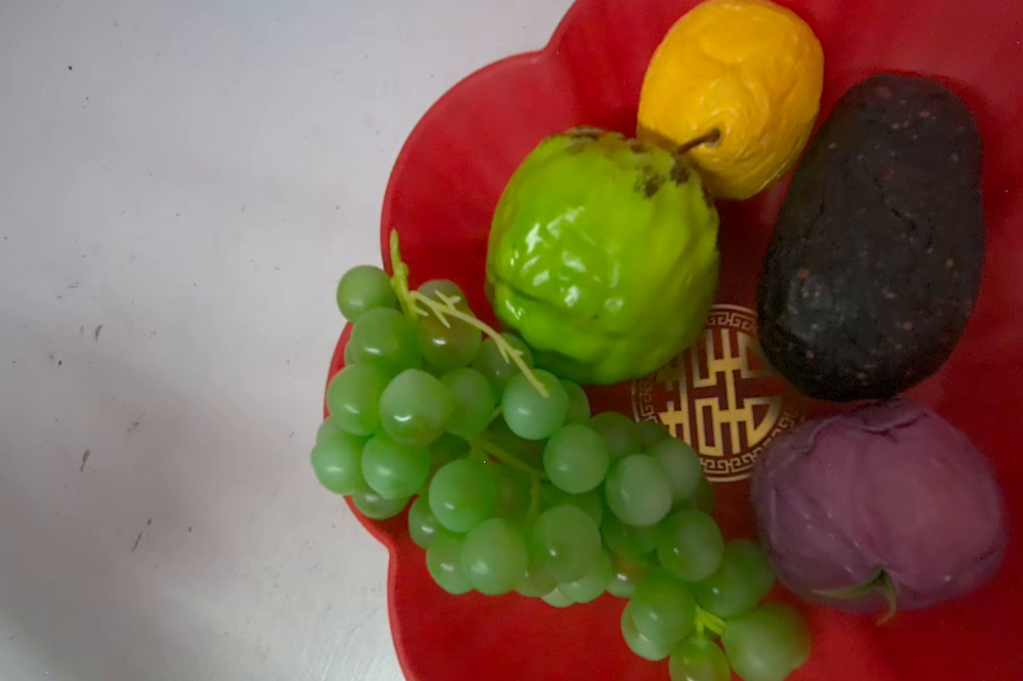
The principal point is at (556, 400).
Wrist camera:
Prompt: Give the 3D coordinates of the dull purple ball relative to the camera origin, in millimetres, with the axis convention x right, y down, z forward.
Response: (83, 23, 135)

